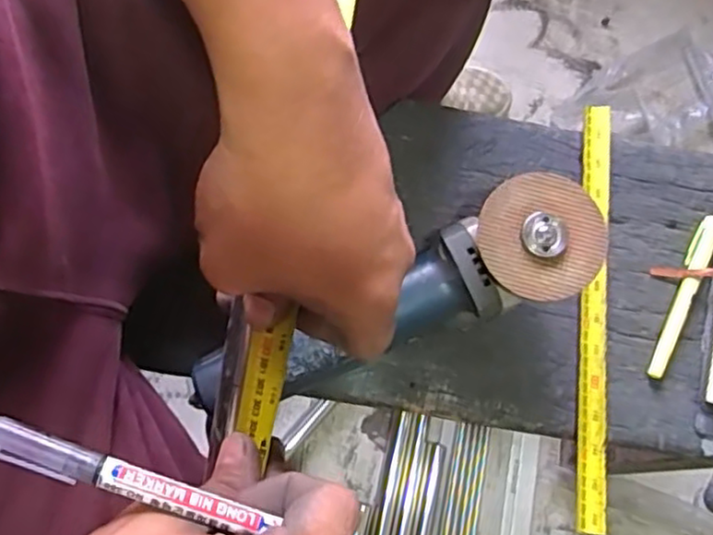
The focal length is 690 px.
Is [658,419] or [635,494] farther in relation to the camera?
[635,494]

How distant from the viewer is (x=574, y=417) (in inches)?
21.15

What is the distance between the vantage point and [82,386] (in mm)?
371

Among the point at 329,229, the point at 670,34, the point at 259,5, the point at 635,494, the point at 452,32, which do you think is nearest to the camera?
the point at 259,5

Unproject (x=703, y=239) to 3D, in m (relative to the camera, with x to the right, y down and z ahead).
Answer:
(0.273, -0.022, 0.563)

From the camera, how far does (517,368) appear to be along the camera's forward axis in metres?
0.538

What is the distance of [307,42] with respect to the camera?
0.235 m

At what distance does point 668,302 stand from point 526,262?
0.555 feet

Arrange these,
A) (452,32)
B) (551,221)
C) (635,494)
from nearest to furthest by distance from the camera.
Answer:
1. (551,221)
2. (452,32)
3. (635,494)

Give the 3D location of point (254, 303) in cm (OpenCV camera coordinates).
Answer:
(-4.8, 1.7, 32.2)

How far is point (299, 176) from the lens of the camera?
24.9 centimetres

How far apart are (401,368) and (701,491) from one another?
0.605 metres

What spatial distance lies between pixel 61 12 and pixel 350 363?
0.284 meters

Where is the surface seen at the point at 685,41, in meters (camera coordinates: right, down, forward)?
(0.475, -0.327, 1.027)

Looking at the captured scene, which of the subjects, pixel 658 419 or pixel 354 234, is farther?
pixel 658 419

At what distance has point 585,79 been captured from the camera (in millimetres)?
1011

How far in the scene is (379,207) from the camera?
0.276 m

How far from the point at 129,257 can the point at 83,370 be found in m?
0.074

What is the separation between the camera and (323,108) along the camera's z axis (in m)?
0.244

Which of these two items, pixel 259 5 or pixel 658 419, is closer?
pixel 259 5

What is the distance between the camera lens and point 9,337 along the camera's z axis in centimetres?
33.1

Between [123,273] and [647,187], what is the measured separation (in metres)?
0.416
